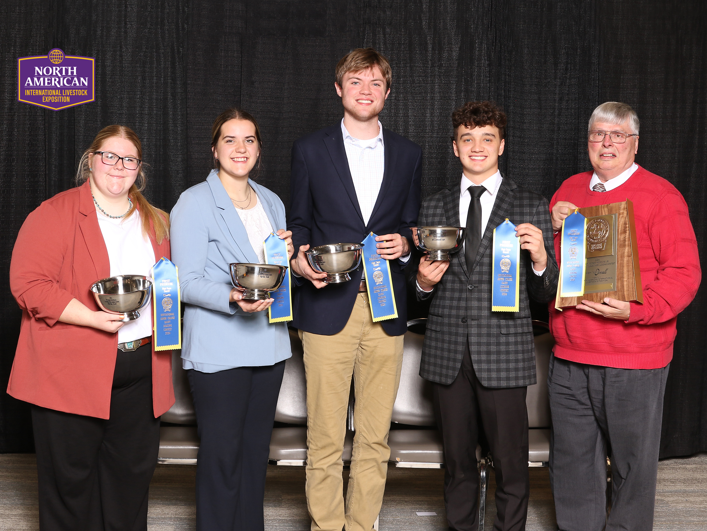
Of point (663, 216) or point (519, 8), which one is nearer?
point (663, 216)

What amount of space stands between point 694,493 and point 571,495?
1212mm

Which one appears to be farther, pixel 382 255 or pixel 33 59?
pixel 33 59

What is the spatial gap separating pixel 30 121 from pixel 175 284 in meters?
2.26

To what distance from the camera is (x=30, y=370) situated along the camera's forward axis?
6.27ft

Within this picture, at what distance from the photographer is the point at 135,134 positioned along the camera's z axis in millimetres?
2062

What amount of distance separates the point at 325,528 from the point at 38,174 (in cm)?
271

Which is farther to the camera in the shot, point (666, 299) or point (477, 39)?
point (477, 39)

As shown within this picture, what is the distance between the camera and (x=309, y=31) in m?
3.36

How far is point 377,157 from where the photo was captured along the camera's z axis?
7.80 ft

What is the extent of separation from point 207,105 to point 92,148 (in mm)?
1440

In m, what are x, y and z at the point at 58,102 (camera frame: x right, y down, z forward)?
(-1.77, -0.98, 3.51)

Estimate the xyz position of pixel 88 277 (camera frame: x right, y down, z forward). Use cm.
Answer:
(-88, 4, 194)

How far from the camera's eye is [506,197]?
7.40 ft

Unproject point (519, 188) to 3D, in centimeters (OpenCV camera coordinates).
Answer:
(65, -30, 230)

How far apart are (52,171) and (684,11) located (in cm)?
390

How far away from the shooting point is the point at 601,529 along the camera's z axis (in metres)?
2.44

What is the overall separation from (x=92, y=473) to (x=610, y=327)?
1.97 meters

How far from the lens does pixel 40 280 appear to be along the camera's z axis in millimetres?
1881

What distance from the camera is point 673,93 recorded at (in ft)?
11.6

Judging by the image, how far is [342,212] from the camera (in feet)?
7.48
